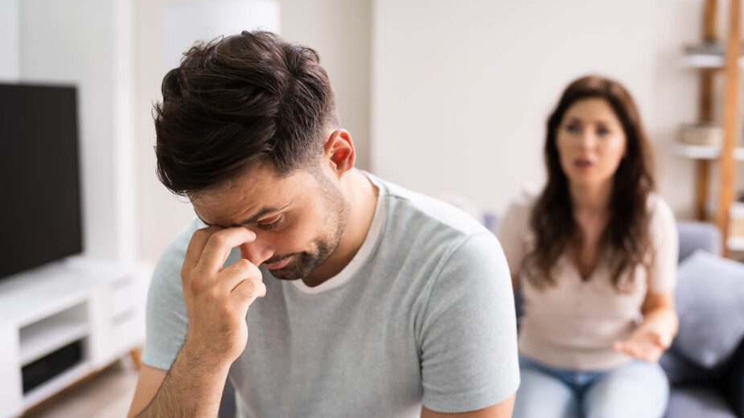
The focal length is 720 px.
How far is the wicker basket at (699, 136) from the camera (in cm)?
297.2
